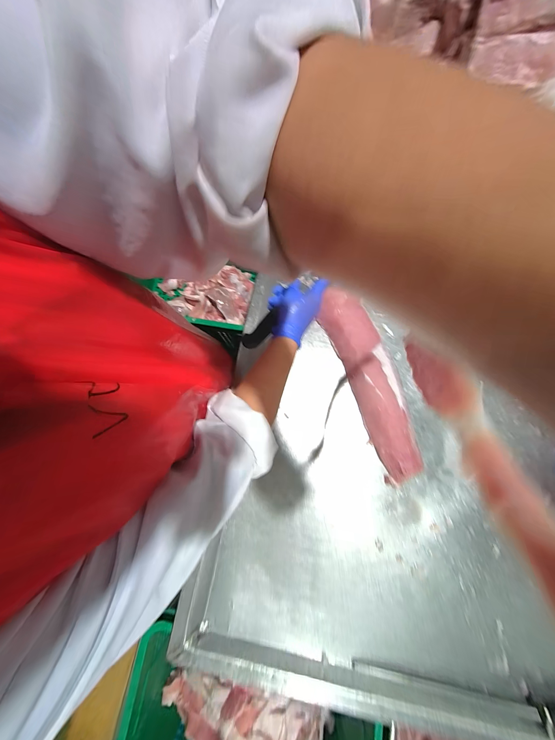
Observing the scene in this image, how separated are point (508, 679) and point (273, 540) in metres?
0.460

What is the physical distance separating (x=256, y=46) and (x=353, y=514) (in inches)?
24.07

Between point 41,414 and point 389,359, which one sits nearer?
point 41,414

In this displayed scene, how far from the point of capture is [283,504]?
51.7cm

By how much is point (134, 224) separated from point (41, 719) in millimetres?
289

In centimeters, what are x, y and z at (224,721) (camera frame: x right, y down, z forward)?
(-12.3, 81.6, 57.8)

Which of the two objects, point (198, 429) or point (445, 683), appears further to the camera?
point (445, 683)

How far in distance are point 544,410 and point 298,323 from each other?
1.147ft

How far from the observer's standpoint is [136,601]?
19.0 centimetres

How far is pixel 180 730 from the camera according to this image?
0.650 meters

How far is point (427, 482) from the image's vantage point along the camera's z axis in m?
0.527

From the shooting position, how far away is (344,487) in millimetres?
525

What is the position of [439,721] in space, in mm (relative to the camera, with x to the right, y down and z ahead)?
(267, 579, 409)

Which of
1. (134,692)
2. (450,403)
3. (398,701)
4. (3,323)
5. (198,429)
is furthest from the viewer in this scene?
(134,692)

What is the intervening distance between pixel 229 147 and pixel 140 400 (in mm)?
196

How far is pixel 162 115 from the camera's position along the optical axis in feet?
0.387

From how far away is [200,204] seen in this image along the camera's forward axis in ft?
0.459

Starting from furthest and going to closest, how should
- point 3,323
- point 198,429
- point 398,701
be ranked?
point 398,701 > point 198,429 > point 3,323

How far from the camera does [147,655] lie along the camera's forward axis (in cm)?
57.9

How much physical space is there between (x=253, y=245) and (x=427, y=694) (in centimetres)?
73.3

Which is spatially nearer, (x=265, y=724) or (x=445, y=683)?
(x=445, y=683)

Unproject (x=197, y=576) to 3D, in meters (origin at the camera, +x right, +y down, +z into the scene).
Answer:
(-0.152, 0.395, 0.475)

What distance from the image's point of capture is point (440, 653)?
0.448 metres
